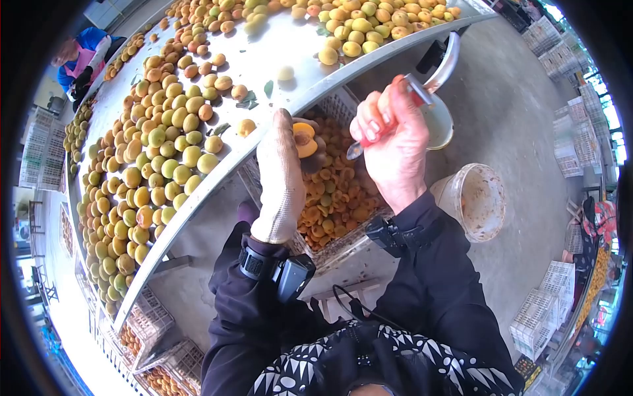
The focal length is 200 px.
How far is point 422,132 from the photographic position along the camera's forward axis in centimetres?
16.4

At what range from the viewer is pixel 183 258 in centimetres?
69.5

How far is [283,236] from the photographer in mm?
235

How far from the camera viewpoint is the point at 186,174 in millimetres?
310

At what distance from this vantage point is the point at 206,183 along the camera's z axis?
0.936 ft

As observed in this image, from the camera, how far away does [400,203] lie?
22.1 cm

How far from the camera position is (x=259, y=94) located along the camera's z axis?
13.55 inches

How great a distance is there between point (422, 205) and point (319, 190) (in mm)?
420

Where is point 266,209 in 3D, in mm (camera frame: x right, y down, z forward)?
(-66, -2, 227)

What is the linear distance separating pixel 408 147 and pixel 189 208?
1.067 feet

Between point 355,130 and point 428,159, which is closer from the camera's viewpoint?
point 355,130

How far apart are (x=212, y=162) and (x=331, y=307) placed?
2.093ft

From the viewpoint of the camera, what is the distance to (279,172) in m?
0.21

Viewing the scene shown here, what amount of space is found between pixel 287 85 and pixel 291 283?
0.36m

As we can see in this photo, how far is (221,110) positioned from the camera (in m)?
0.36

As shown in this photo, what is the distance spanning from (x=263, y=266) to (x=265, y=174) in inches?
4.28

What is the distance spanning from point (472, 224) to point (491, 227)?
4.27 inches

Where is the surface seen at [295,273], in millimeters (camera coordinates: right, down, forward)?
(-34, 73, 228)

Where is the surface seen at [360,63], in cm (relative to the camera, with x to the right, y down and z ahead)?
(6.7, -27.2, 29.9)
